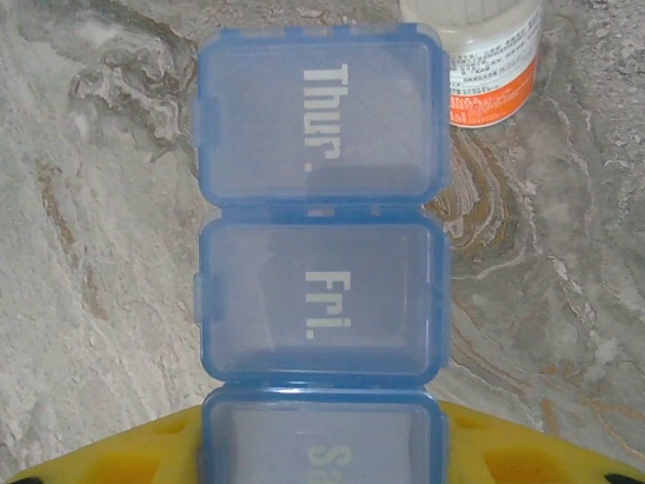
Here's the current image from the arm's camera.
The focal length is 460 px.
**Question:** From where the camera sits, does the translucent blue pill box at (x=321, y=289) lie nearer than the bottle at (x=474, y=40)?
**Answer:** yep

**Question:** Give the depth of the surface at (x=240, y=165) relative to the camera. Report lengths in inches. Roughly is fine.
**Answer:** 3 in

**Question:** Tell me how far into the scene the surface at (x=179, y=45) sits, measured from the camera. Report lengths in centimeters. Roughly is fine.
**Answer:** 27 cm

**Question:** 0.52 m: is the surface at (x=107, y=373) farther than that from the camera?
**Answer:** nope

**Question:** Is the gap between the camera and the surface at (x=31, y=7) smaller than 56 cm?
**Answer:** yep

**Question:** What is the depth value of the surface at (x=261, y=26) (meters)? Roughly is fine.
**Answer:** 0.25 m

